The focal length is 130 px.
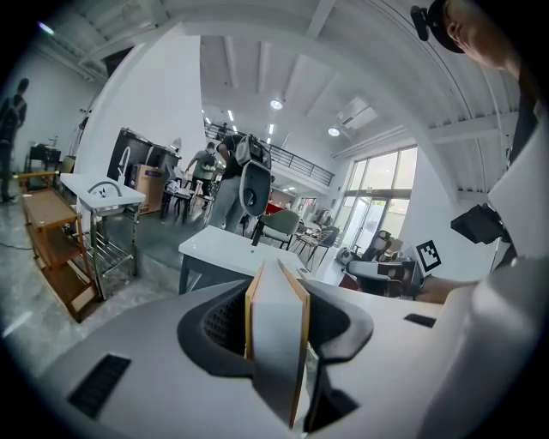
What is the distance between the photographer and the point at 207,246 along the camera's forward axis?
63.1 cm

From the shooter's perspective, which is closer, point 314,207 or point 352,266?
point 352,266

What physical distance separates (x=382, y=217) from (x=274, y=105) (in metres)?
6.252

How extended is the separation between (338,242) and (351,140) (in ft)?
16.663

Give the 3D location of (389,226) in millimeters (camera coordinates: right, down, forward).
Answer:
(3798, 316, 3375)

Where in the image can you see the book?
(277, 334)

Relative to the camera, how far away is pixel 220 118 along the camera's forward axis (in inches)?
209.59

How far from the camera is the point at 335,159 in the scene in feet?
21.609

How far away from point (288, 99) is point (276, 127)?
58.40 inches

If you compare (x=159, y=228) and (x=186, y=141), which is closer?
(x=159, y=228)

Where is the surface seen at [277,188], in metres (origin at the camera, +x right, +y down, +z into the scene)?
(0.242, -1.558, 6.860)

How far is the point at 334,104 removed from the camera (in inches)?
156.22

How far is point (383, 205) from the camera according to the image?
389.5 centimetres

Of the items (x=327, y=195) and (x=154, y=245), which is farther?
(x=327, y=195)

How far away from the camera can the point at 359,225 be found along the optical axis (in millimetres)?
4647

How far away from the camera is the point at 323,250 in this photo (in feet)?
9.025

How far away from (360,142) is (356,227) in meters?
3.793

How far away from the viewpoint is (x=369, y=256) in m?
2.334
